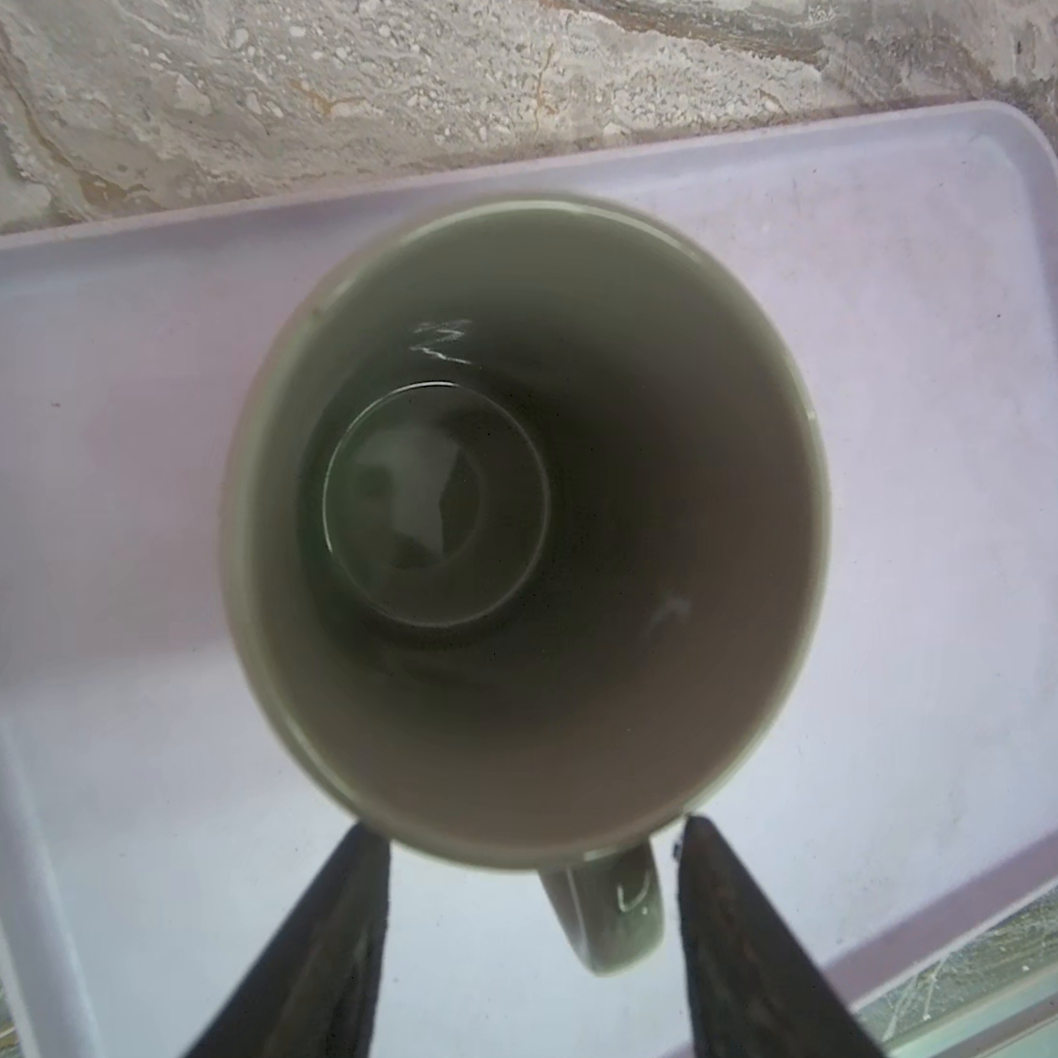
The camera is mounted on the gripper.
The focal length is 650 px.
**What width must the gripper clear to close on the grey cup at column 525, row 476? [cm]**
approximately 7.9 centimetres

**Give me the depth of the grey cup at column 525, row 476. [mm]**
approximately 191 millimetres

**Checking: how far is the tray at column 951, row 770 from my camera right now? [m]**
approximately 0.245 metres

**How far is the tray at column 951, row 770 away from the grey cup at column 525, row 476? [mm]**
approximately 197 millimetres

